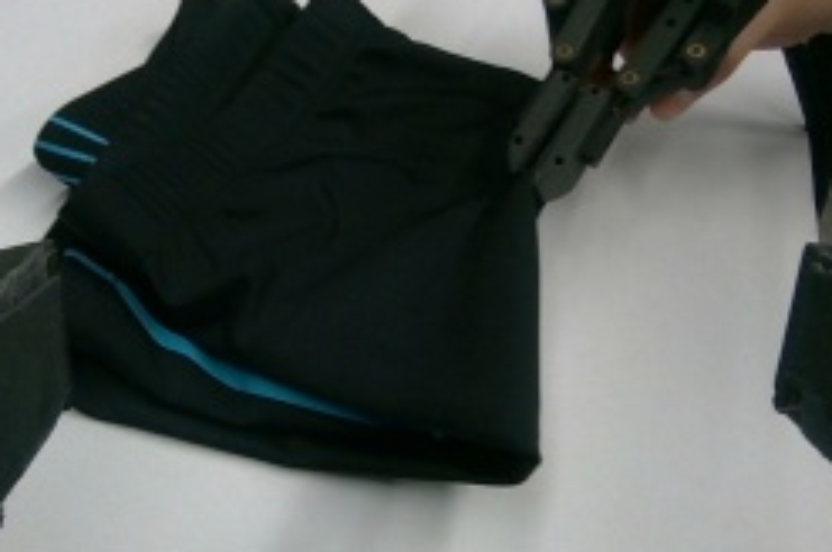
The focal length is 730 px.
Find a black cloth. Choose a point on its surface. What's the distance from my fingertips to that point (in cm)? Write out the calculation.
Where the fingertips would meet: pixel (419, 267), depth ~ 11.4 cm
Black cloth: pixel (294, 230), depth ~ 25.4 cm
Forward = object depth - fingertip depth = 25.4 - 11.4 = 14.0 cm
Right of the fingertips ~ -3.1 cm
Down from the fingertips ~ -0.4 cm
Total distance = sqrt(forward**2 + right**2 + down**2) = sqrt(14.0**2 + (-3.1)**2 + (-0.4)**2) = 14.3 cm
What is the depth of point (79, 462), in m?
0.195
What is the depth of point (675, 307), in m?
0.285
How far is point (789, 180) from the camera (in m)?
0.367
